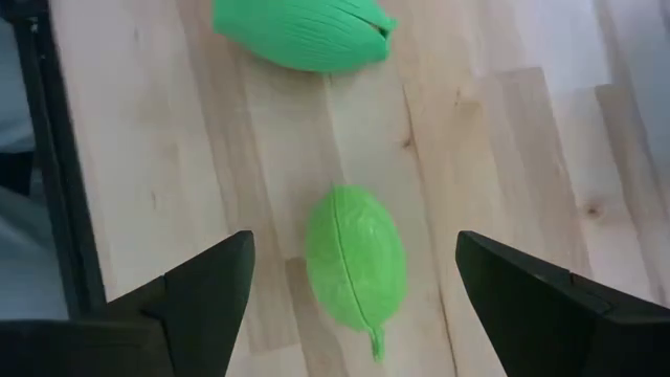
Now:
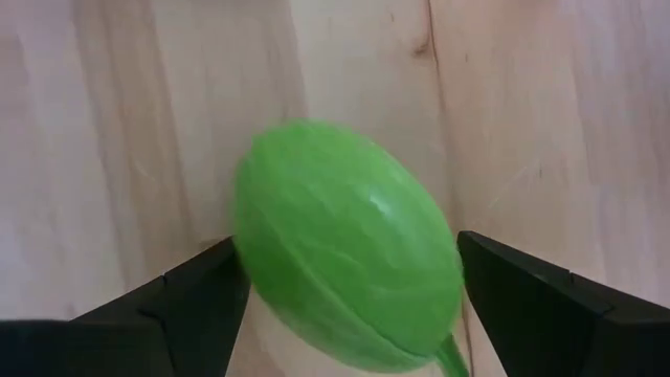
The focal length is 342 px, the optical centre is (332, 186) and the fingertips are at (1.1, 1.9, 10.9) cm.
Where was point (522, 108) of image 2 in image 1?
[465, 174]
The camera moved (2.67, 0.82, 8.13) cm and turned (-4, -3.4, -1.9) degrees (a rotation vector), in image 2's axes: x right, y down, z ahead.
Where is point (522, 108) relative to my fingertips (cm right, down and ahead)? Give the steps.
In image 1: (465, 174)
Lens distortion: small
With the camera's turn undone = (465, 174) rotated by (4, 3.4, 1.9) degrees = (490, 154)
Parallax in y = 154 - 108 = 46 px
Pixels from centre = 154 - 186 = -32 px
Depth = (focal length × move down - pixels from centre × move ahead) / parallax = (342 × 0.82 - (-32) × 8.13) / 46 = (280.44 - (-260.16)) / 46 = 540.6 / 46 = 11.8 cm
Right of the camera = (x - centre x) × depth / focal length = (522 - 332) × 11.8 / 342 = 6.6 cm
Down from the camera = (y - centre y) × depth / focal length = (108 - 186) × 11.8 / 342 = -2.7 cm
From the fingertips = (right, down, depth) - fingertips = (6.6, -2.7, 11.8) - (1.1, 1.9, 10.9) = (5.5, -4.6, 0.9) cm
Between the fingers? no
